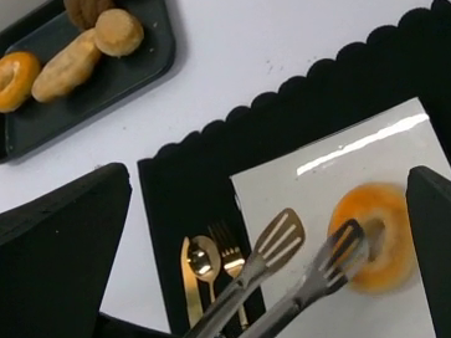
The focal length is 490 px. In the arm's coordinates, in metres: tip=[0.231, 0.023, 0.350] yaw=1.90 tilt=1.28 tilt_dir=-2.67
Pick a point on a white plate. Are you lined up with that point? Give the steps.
White plate: at (352, 332)
Spot straight below the gripper: (437, 260)
Error right in the picture ≈ -0.078 m
Error up in the picture ≈ -0.059 m
Picture right, in the arm's axes = (cos(yaw), sin(yaw)) = (cos(1.90), sin(1.90)) = (-0.323, 0.946)
Picture up, in the arm's axes = (-sin(yaw), cos(yaw)) = (-0.946, -0.323)
Move = error right · picture right + error up · picture up = -0.078 · (-0.323, 0.946) + (-0.059) · (-0.946, -0.323) = (0.081, -0.055) m
Goal = tip + move = (0.231, 0.023) + (0.081, -0.055) = (0.312, -0.032) m
Length of the move = √(0.081² + (-0.055)²) = 0.098 m
Lined up (within 0.02 m)? 0.098 ≥ 0.02, so no
